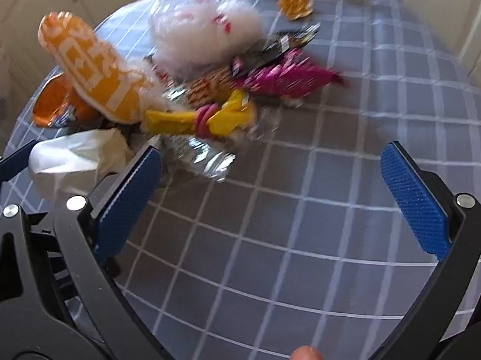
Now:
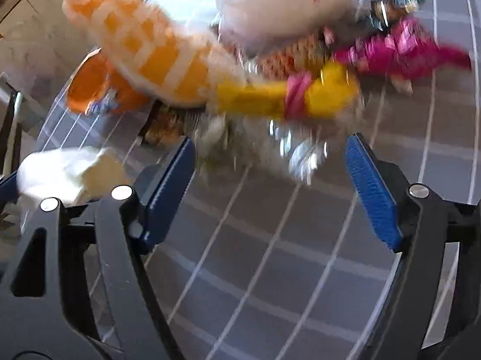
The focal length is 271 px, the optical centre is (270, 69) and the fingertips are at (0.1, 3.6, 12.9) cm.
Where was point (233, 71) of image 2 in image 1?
[158, 100]
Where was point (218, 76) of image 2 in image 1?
[146, 103]
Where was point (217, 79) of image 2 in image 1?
[145, 106]
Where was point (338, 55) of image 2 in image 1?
[241, 82]
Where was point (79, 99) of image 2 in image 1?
[42, 115]
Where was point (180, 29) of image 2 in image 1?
[122, 63]
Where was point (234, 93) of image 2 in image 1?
[157, 118]
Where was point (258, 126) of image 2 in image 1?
[182, 140]
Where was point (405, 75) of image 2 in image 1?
[291, 95]
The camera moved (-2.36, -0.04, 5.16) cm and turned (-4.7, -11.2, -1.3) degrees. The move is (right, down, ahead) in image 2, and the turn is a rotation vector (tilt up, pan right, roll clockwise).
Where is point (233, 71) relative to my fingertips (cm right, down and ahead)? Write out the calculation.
Same point in image 1: (158, 100)
Lens distortion: too large to triangulate
Depth: about 16.5 cm
Right of the camera = (x - centre x) * depth / focal length = (233 - 270) * 16.5 / 271 = -2.3 cm
Down from the camera = (y - centre y) * depth / focal length = (71 - 69) * 16.5 / 271 = 0.1 cm
From the fingertips = (right, down, depth) - fingertips = (-2.3, 0.1, 16.5) - (0.1, 3.6, 12.9) = (-2.4, -3.5, 3.6) cm
Between the fingers? no
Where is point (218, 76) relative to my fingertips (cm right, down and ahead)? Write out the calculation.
Same point in image 1: (146, 103)
Lens distortion: too large to triangulate
Depth: about 15.9 cm
Right of the camera = (x - centre x) * depth / focal length = (218 - 270) * 15.9 / 271 = -3.1 cm
Down from the camera = (y - centre y) * depth / focal length = (76 - 69) * 15.9 / 271 = 0.4 cm
From the fingertips = (right, down, depth) - fingertips = (-3.1, 0.4, 15.9) - (0.1, 3.6, 12.9) = (-3.2, -3.2, 3.0) cm
Between the fingers? no
